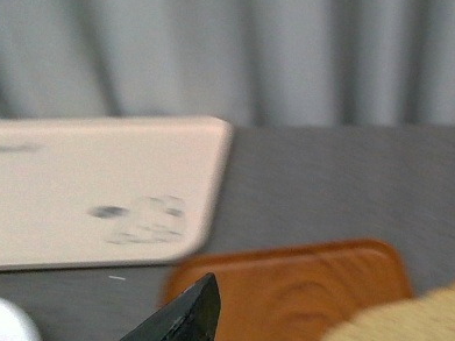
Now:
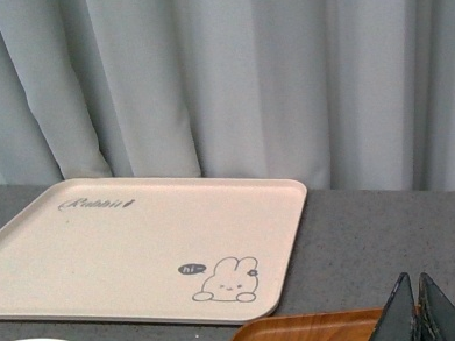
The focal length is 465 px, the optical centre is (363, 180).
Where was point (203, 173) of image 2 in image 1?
[115, 113]
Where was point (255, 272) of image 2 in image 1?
[176, 212]
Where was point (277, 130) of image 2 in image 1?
[193, 65]
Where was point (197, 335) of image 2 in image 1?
[117, 277]
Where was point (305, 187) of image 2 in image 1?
[228, 124]
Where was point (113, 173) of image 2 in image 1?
[12, 116]
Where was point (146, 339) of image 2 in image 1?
[60, 284]
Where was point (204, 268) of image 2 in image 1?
[121, 210]
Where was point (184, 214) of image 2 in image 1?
[96, 157]
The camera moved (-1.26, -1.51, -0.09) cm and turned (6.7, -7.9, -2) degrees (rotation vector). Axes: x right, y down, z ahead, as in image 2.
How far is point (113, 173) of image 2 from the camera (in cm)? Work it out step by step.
Match in image 1: (12, 116)
Lens distortion: too large to triangulate
Depth ≈ 69.8 cm
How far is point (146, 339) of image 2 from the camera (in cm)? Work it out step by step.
Match in image 1: (60, 284)
Lens distortion: small
Without the rotation = (60, 284) rotated by (-6.7, 7.9, 2) degrees = (133, 323)
Disparity in y = 323 - 339 = -16 px
Pixels from centre = 323 - 180 = 143 px
Depth = (focal length × move down - pixels from centre × move ahead) / disparity = (465 × (-1.51) - 143 × (-0.09)) / (-16) = (-702.15 - (-12.87)) / (-16) = -689.28 / (-16) = 43.1 cm
